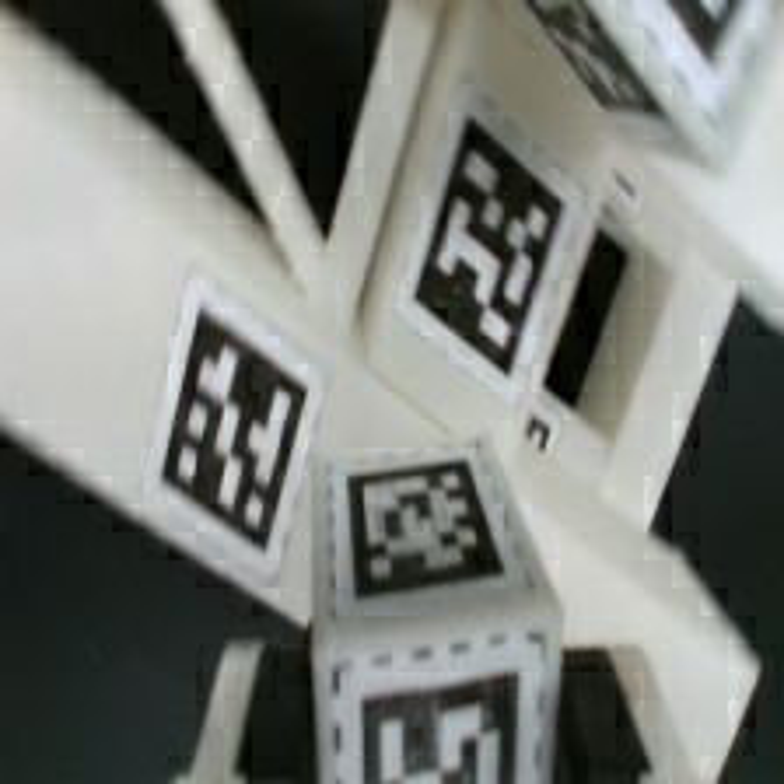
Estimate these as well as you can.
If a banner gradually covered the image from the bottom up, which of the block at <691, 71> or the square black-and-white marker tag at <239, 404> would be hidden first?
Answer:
the square black-and-white marker tag
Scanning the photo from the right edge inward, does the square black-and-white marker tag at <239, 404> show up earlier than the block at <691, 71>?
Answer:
no
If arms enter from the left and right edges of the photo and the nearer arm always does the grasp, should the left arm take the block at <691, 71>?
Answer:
no
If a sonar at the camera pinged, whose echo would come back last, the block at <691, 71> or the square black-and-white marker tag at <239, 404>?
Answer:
the square black-and-white marker tag
